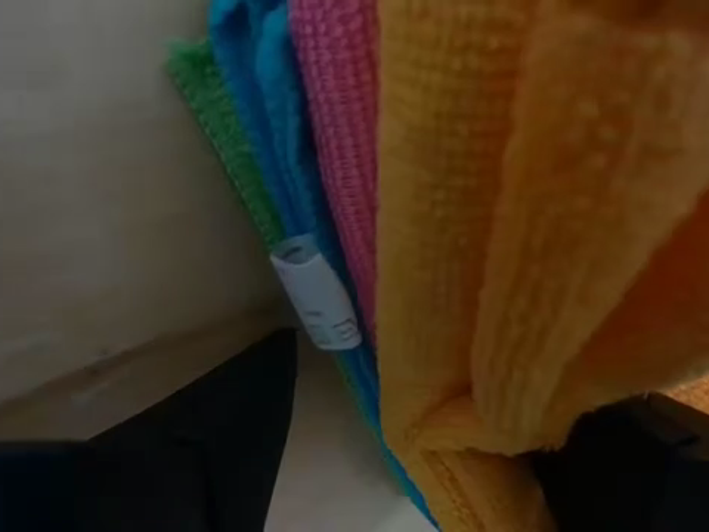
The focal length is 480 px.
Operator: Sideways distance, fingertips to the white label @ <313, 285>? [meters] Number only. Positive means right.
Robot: -0.019
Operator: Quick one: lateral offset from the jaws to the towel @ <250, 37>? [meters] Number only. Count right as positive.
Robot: -0.029
